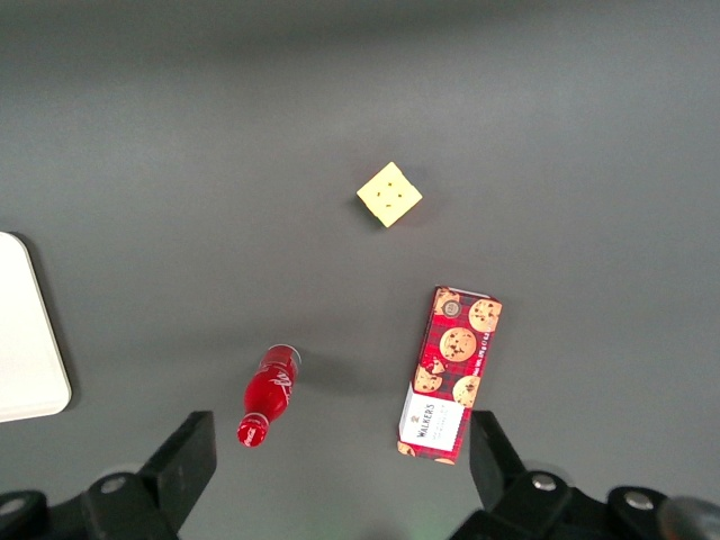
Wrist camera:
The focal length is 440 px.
Right now, the coke bottle at (269,397) is 36 centimetres from the gripper tips.
